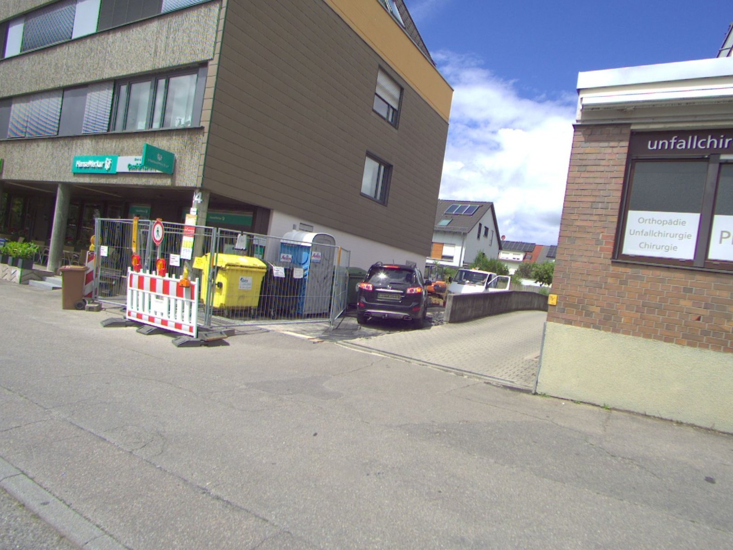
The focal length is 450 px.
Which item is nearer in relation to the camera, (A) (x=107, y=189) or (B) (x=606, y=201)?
(B) (x=606, y=201)

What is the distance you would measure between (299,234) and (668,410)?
9.78 metres

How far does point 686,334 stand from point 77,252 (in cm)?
1967

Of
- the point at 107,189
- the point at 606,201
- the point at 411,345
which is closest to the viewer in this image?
the point at 606,201

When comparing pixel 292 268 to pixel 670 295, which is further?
pixel 292 268

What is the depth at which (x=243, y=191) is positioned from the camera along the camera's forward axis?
40.0 feet

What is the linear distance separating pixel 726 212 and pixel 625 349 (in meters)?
2.10

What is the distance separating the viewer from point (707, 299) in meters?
5.58

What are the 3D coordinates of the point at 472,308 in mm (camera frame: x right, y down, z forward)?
(3663, 1120, 15417)

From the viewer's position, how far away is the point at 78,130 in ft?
48.6

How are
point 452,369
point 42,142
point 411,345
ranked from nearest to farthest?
point 452,369
point 411,345
point 42,142

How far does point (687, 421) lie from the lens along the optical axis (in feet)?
18.2

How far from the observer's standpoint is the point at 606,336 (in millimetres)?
6154

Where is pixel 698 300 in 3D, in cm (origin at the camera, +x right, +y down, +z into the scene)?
(425, 31, 562)

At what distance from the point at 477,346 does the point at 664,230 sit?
4939 millimetres

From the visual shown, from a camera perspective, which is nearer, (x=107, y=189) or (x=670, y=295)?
(x=670, y=295)

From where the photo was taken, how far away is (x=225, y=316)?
1070 centimetres

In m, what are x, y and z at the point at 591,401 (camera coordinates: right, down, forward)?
(3.15, 1.70, 6.17)

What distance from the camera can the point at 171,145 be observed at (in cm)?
1185

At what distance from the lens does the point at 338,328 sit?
11520 mm

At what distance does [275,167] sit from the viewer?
12963mm

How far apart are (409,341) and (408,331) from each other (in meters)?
2.00

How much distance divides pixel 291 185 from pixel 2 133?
12.8 m
